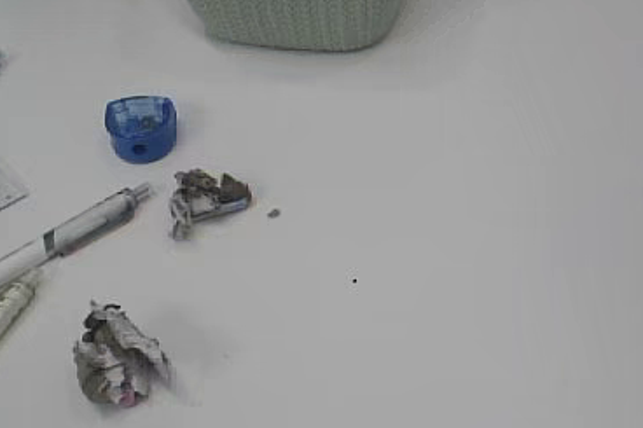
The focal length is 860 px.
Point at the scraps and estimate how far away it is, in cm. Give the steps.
Position in the image: (123, 357)
Edge pixels: (82, 333), (150, 394)
Size in pixels = √((150 − 82)² + (394 − 333)²) = 91 px
Physical size ≈ 4.0 cm
Distance from the camera = focal length × physical size ÷ size in pixels = 860 × 4.0 ÷ 91 = 37.8 cm
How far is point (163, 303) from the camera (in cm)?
41.9
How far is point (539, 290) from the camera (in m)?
0.42
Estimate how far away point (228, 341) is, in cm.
40.5
